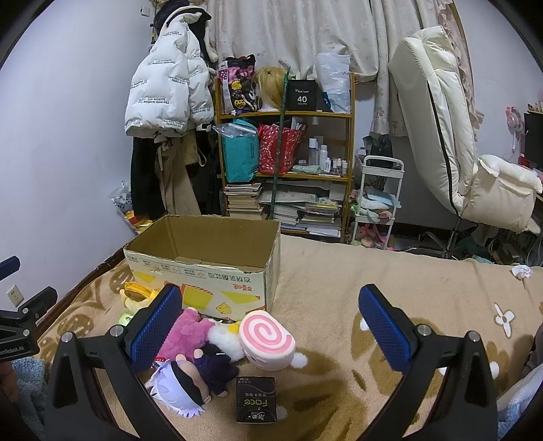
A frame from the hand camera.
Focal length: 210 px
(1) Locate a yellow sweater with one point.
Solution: I don't see the yellow sweater anywhere in the frame.
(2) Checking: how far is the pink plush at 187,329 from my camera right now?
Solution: 9.4 inches
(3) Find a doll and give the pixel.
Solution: 189,380
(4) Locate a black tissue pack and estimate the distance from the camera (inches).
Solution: 256,400, 7.0 inches
